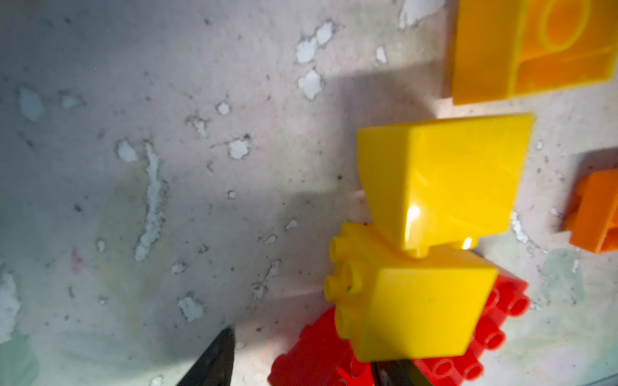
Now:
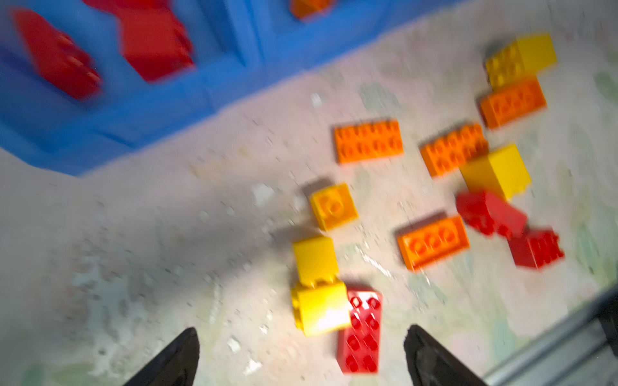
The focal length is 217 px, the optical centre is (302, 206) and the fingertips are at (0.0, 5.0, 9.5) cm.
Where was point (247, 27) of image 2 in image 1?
out of view
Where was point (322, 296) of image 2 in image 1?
[436, 289]
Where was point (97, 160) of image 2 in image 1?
out of view
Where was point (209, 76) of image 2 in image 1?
out of view
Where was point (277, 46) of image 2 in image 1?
out of view
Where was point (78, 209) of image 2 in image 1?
out of view
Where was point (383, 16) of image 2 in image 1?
out of view
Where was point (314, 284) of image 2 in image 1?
[422, 253]
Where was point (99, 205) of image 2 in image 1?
out of view
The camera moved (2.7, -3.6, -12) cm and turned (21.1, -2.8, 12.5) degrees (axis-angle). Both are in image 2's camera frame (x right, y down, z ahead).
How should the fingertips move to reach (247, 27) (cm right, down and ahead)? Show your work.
Same point in image 1: out of view, so can't triangulate
Depth by eye ≈ 13.0 cm
Right of the camera ≈ -3.3 cm
Down from the camera ≈ -10.1 cm
Offset = (right, down, depth) − fingertips = (-3.3, -10.1, 13.0) − (0.0, 5.0, 9.5) = (-3.3, -15.1, 3.5) cm
Would closing now pinch that exact spot? no
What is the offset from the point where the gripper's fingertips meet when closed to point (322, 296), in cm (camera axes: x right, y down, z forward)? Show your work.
Same point in image 1: (436, 289)
Lens distortion: small
Without the rotation = (436, 289) rotated by (-21.1, 2.8, -12.5) degrees = (513, 361)
Disparity in x = 513 − 322 = 191 px
Pixels from centre = 513 − 302 = 211 px
Depth = (focal length × move right − pixels from centre × move ahead) ÷ disparity = (217 × 2.7 − 211 × (-12)) ÷ 191 = (585.9 − (-2532)) ÷ 191 = 3117.9 ÷ 191 = 16.3 cm
Right of the camera ≈ 1.6 cm
Down from the camera ≈ 6.3 cm
Offset = (right, down, depth) − fingertips = (1.6, 6.3, 16.3) − (0.0, 5.0, 9.5) = (1.6, 1.3, 6.8) cm
Would closing now pinch that exact spot? no
